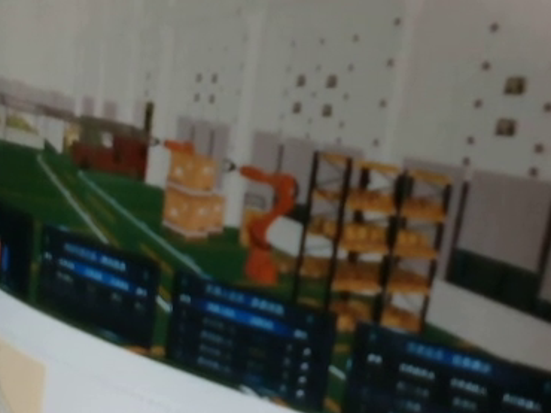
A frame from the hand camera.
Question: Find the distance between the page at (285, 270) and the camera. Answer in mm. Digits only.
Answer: 148

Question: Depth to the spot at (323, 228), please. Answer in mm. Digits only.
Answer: 144

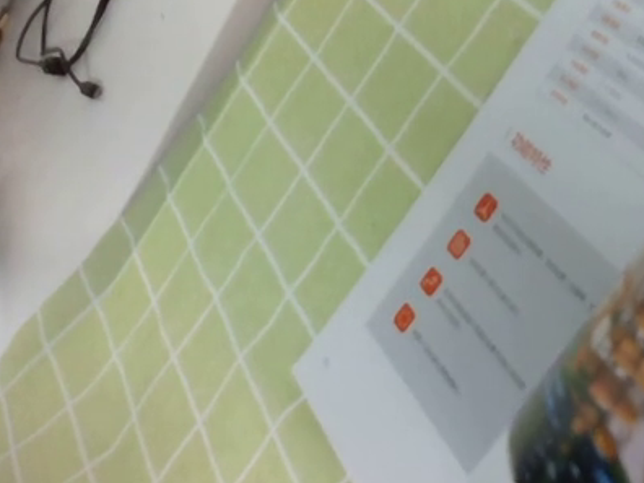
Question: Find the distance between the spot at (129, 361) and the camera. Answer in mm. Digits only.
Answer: 542

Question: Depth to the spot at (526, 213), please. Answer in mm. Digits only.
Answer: 341

